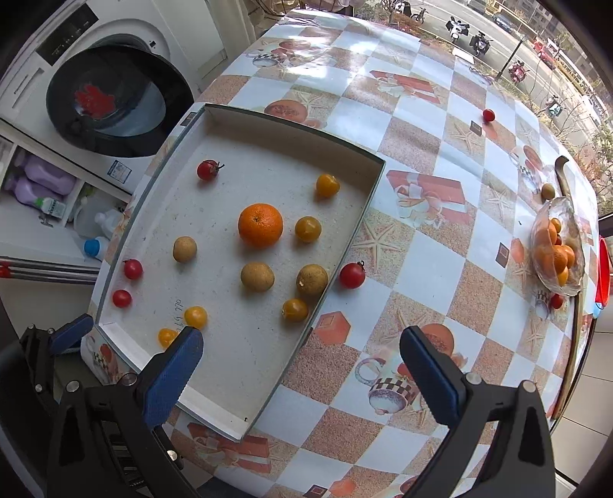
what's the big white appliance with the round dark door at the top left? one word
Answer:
washer
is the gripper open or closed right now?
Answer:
the gripper is open.
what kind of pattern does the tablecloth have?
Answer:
checkered with starfish and shells
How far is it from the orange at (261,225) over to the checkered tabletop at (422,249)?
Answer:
15 cm
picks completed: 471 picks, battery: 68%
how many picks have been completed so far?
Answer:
471 picks
